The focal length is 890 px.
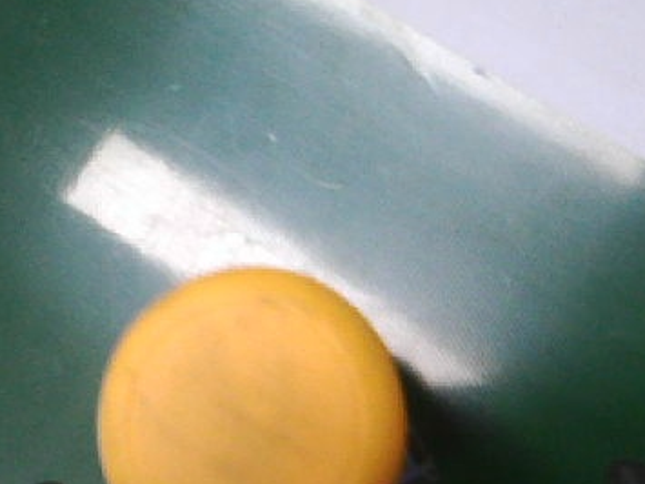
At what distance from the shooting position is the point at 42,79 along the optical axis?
0.651 feet

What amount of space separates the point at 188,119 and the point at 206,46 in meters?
0.016

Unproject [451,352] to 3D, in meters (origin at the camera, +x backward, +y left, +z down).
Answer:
(-0.175, -0.026, 0.022)

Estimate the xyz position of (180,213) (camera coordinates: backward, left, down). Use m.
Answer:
(-0.188, 0.030, -0.006)

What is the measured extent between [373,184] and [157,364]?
8.5 centimetres

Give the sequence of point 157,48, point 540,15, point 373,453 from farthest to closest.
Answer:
point 540,15 → point 157,48 → point 373,453

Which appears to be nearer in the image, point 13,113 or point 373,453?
point 373,453

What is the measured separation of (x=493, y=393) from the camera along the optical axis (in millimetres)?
173

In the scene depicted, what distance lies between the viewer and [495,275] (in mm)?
177

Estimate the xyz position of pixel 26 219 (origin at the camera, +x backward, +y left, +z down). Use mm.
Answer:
(-193, 63, -5)

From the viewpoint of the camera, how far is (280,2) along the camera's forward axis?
0.638 ft

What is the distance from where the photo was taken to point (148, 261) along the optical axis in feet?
0.614

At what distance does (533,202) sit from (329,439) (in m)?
0.090

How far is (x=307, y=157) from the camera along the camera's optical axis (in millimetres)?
187

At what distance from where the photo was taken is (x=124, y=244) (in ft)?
0.619

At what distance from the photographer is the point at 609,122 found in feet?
0.829

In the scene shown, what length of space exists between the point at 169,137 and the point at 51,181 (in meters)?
0.027

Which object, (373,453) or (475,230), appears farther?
(475,230)

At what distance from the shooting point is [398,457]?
4.25 inches

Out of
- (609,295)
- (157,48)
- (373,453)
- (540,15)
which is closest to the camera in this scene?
(373,453)

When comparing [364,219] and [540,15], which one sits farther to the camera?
[540,15]

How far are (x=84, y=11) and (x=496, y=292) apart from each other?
108 millimetres

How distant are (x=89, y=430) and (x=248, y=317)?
0.087 meters
